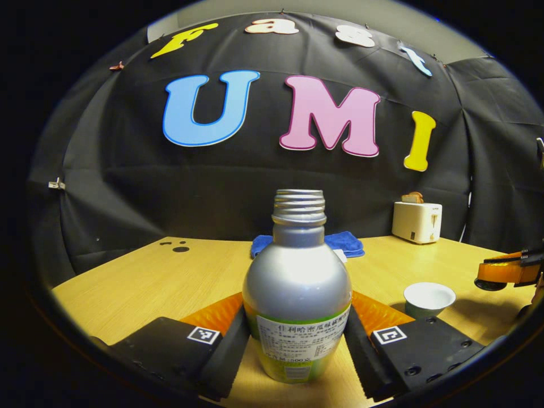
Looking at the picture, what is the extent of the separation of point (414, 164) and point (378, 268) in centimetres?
50.4

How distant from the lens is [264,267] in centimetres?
9.0

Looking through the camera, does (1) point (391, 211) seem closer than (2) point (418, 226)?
No

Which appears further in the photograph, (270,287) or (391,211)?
(391,211)

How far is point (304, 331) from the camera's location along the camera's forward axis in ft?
0.24

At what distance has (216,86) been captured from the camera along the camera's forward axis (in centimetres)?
46.0

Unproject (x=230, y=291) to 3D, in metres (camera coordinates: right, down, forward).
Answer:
(-0.077, 0.168, 0.277)

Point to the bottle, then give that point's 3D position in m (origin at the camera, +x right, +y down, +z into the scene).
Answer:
[297,283], at (0.011, 0.043, 0.078)

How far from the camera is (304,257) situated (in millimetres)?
87

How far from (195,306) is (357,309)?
239mm

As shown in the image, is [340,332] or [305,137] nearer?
[340,332]

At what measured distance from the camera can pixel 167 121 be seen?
472 millimetres

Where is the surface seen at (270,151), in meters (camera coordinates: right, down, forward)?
(-0.009, -0.171, 0.510)

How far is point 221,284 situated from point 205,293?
44mm

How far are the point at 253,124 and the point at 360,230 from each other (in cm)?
53.2

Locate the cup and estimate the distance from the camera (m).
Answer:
[429,298], 0.133 m

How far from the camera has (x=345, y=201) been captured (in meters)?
0.56

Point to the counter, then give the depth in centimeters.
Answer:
[161, 277], 30.0 centimeters

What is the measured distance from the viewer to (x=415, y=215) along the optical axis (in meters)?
0.48

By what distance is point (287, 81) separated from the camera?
461mm
